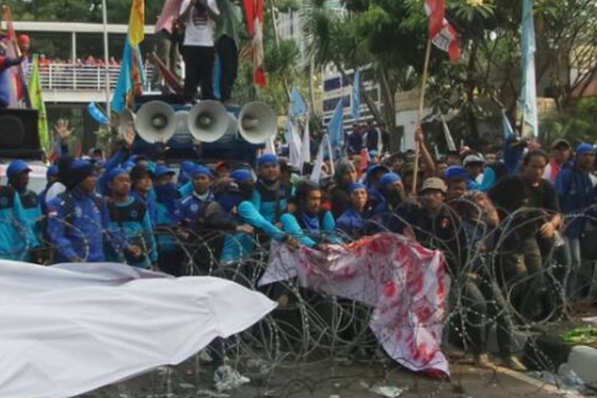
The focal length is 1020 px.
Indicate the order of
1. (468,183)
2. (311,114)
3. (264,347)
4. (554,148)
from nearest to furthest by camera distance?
(264,347)
(468,183)
(554,148)
(311,114)

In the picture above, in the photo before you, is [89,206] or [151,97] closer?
[89,206]

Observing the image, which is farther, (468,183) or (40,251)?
(468,183)

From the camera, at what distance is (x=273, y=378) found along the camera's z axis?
25.8 ft

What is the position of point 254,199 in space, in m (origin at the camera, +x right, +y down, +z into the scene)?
(-0.40, 0.00, 9.23)

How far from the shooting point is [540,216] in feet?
27.8

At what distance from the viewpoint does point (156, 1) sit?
3494 centimetres

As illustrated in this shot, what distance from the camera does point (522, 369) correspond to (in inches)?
339

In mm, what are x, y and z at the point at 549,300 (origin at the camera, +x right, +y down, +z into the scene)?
(2352, 945, 9593)

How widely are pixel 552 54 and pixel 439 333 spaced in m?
20.6

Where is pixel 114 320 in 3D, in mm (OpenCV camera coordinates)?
(-843, 556, 4696)

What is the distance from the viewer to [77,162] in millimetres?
8224

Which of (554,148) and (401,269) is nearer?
(401,269)

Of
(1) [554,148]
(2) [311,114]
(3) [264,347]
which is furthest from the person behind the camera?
(2) [311,114]

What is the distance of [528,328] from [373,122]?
26.5 meters

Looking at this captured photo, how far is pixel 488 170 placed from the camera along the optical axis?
11.8 m

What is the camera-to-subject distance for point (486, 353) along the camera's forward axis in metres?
8.83

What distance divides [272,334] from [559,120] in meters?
20.6

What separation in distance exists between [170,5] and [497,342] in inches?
255

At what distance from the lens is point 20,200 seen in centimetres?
859

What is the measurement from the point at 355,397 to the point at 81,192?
107 inches

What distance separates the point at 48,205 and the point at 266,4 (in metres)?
24.5

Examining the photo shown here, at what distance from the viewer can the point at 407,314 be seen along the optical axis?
8.24 metres
